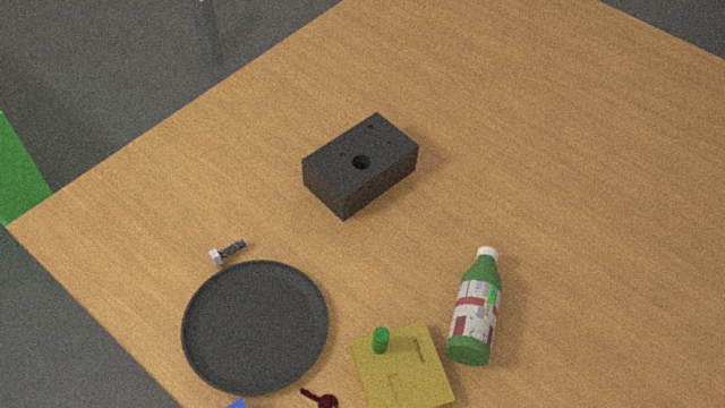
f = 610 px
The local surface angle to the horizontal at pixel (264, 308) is 0 deg.
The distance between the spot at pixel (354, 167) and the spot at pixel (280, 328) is 27.0 centimeters.
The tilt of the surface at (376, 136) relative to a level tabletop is 0 deg.
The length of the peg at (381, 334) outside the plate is 4.1 centimeters.
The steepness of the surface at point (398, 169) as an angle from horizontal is 90 deg.
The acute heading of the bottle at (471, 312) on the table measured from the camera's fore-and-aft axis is 14 deg.
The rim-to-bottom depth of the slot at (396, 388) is 0.3 centimeters.
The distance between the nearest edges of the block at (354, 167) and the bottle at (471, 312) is 18.3 centimeters.
